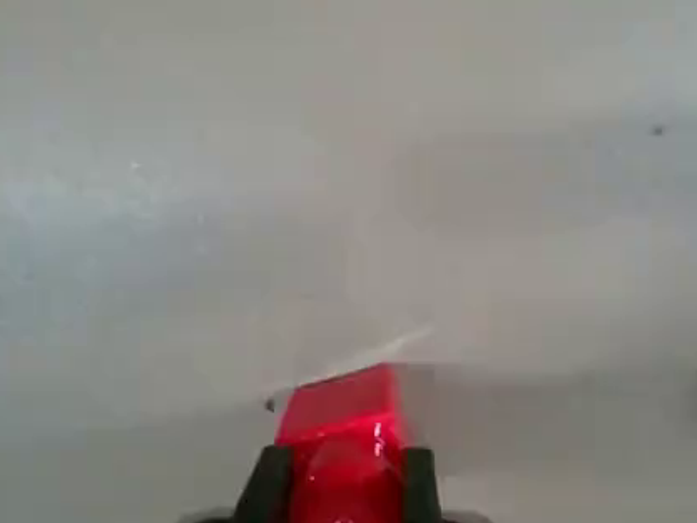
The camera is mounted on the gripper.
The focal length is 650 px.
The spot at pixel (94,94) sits 0.198 metres from the camera.
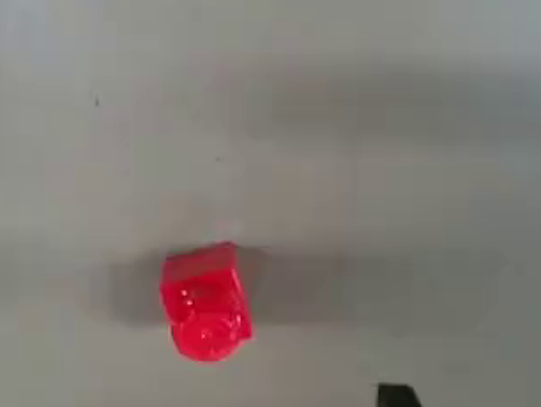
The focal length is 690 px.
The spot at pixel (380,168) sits 0.308 metres from the camera.
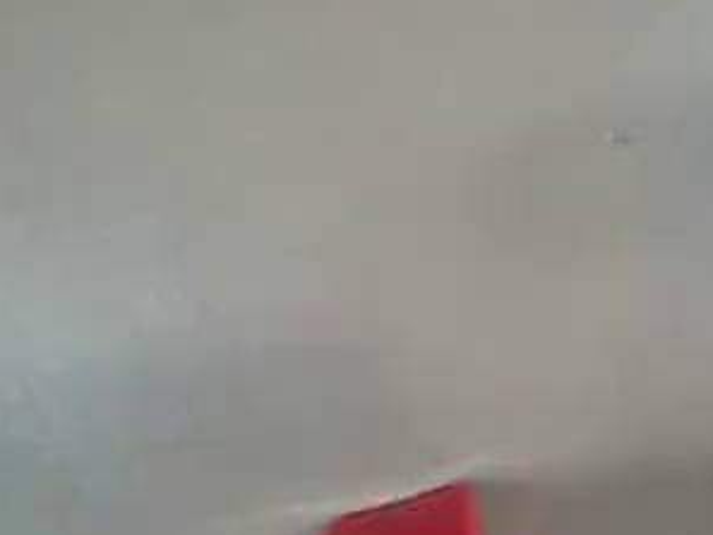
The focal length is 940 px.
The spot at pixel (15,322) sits 0.208 metres from the camera.
